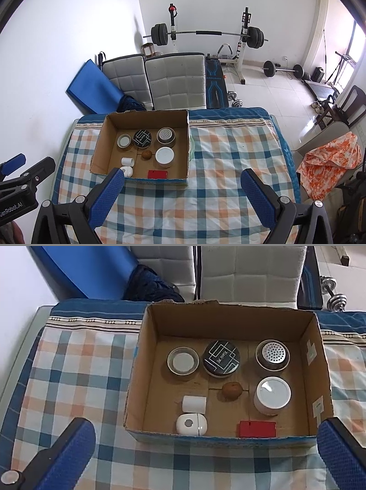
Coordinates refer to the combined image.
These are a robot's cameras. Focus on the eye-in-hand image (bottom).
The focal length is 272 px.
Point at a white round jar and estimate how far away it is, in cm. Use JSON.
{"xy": [272, 394], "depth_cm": 48.6}
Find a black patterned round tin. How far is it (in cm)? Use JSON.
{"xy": [222, 357], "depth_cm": 54.3}
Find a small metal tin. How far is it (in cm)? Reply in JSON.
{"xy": [182, 361], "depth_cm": 53.9}
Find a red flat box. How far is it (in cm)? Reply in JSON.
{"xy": [257, 429], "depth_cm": 47.5}
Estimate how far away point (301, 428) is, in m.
0.484
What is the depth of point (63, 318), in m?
0.635
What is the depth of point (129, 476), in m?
0.436
